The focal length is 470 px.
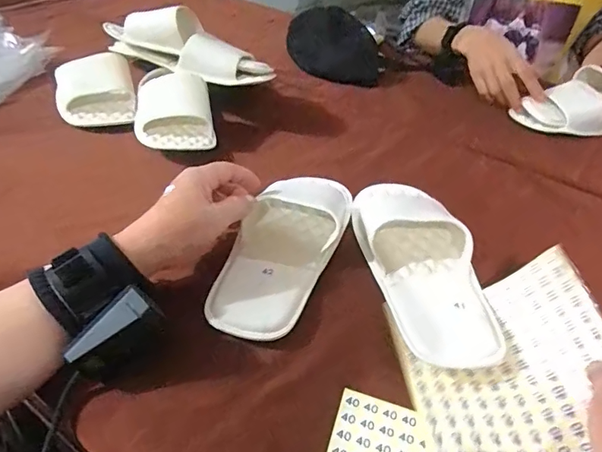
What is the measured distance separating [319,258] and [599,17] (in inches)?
36.04

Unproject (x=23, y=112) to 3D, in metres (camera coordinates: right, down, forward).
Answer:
(-0.404, -0.164, 0.676)

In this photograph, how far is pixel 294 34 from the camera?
881mm

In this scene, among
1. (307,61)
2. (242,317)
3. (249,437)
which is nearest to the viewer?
(249,437)

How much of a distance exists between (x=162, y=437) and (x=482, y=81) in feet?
2.433

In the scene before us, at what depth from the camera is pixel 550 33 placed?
0.983 meters

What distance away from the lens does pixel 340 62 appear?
0.869 metres

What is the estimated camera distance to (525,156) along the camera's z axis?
71.2cm

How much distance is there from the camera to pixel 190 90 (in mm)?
640

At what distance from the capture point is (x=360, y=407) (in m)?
0.341

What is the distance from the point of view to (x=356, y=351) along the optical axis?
38.4cm

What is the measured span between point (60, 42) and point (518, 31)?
0.864 m

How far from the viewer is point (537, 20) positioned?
3.174 feet

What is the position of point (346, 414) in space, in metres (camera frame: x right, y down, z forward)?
(0.033, 0.137, 0.335)

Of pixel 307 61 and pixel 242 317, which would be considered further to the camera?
pixel 307 61

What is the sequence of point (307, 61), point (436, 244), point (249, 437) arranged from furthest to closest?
1. point (307, 61)
2. point (436, 244)
3. point (249, 437)

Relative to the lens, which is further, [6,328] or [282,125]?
[282,125]

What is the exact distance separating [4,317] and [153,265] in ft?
0.363

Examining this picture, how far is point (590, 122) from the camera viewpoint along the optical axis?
0.751 metres

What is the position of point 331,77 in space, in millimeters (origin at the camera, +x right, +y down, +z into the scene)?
(52, -263, 859)

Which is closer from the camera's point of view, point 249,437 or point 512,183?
point 249,437

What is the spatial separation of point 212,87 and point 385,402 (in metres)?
0.479

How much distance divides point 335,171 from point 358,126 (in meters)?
0.157
